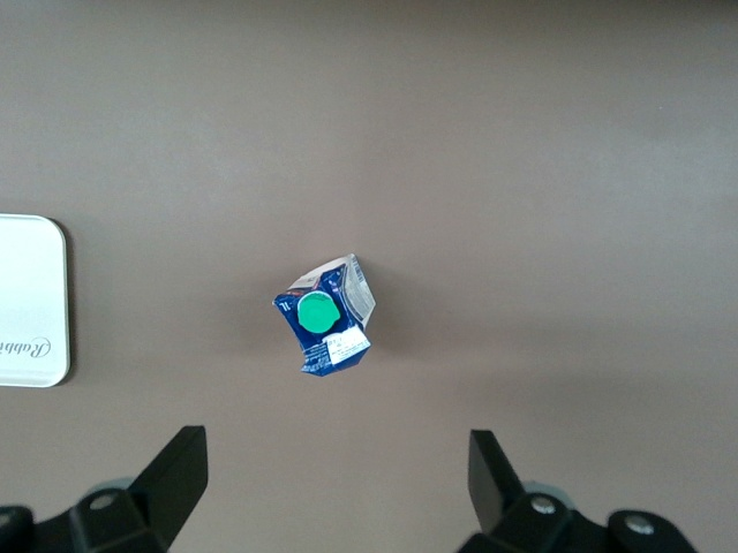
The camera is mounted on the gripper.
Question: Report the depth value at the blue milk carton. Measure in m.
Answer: About 0.39m.

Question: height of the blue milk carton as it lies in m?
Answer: About 0.18m.

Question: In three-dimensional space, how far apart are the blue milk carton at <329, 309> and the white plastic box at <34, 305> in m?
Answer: About 0.43m.

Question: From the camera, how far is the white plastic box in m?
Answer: About 0.57m.

